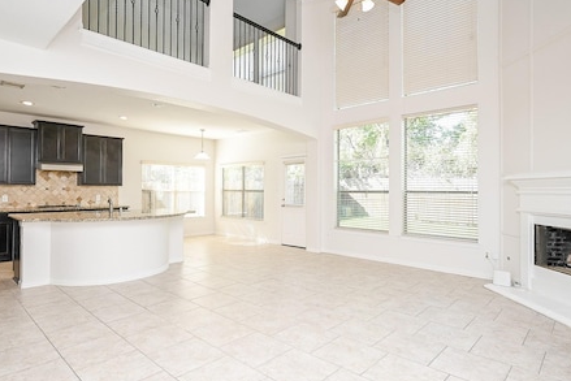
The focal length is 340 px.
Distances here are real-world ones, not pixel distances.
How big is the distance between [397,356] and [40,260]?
4.52 m

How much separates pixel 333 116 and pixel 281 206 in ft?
8.27

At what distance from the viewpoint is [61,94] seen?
16.7ft

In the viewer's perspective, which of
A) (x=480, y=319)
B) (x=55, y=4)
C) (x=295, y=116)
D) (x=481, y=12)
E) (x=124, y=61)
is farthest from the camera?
(x=295, y=116)

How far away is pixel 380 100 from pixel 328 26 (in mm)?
2094

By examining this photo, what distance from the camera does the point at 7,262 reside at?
596cm

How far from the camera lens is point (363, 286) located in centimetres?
446

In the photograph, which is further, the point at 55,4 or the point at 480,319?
the point at 480,319

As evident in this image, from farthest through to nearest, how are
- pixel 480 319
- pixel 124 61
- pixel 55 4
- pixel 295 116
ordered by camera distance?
1. pixel 295 116
2. pixel 124 61
3. pixel 480 319
4. pixel 55 4

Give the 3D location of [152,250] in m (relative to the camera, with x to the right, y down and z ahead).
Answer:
(-1.99, 0.89, 5.05)

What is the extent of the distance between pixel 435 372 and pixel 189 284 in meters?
3.20

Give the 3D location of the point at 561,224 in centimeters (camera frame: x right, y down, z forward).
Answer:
(307, 37, 377)

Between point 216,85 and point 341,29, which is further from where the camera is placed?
point 341,29

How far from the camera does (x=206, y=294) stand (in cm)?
411

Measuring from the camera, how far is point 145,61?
415 centimetres

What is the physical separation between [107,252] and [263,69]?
4821mm

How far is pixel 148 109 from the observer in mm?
6153

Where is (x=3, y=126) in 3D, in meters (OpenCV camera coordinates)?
(-5.14, -1.16, 6.11)

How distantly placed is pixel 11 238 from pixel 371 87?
6.99 meters

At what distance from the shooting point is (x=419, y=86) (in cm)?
553

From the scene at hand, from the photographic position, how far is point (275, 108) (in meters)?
5.96

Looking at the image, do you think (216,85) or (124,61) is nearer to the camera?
(124,61)

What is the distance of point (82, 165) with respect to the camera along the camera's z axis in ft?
23.3
